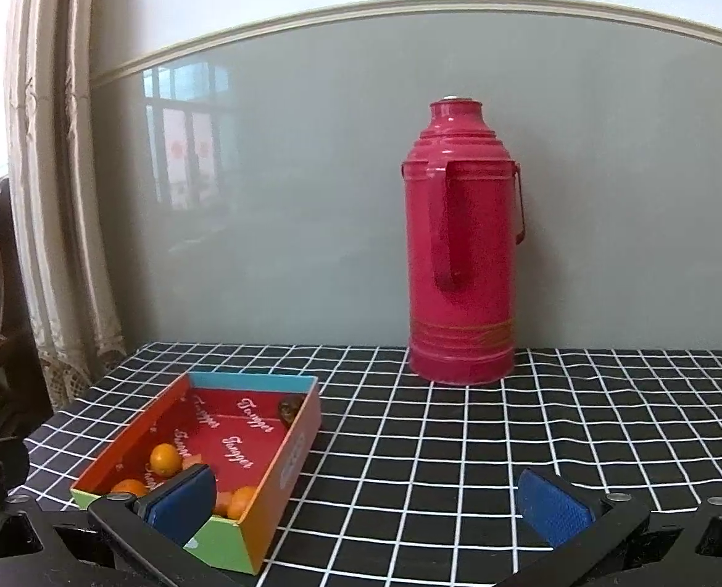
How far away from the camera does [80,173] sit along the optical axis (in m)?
0.706

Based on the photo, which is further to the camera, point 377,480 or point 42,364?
point 42,364

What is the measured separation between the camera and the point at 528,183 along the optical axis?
25.60 inches

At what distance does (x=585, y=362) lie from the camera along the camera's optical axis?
0.624 metres

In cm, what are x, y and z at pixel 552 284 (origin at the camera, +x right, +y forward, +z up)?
(29.6, 67.4, 2.0)

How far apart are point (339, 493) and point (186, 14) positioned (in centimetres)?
82.8

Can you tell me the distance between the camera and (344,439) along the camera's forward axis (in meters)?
0.485

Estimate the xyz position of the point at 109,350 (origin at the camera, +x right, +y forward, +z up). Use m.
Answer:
(-0.485, 0.791, -0.096)

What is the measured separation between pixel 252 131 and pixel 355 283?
12.15 inches

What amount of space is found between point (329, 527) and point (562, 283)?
51.4 centimetres

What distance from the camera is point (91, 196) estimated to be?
0.732 metres

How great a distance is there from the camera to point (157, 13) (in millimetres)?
710

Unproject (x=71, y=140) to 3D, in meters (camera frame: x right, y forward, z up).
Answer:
(-0.523, 0.690, 0.297)

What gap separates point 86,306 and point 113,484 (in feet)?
1.704

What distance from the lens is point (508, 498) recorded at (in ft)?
1.198

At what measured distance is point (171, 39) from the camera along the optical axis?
0.716m

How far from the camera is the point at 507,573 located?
0.919 ft

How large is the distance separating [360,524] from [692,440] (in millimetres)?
381

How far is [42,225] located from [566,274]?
34.76 inches

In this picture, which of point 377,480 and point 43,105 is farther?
point 43,105

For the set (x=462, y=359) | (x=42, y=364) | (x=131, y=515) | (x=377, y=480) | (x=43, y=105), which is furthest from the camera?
(x=42, y=364)

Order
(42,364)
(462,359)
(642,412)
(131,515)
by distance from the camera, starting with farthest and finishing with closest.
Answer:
1. (42,364)
2. (462,359)
3. (642,412)
4. (131,515)

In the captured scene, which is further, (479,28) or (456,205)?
(479,28)
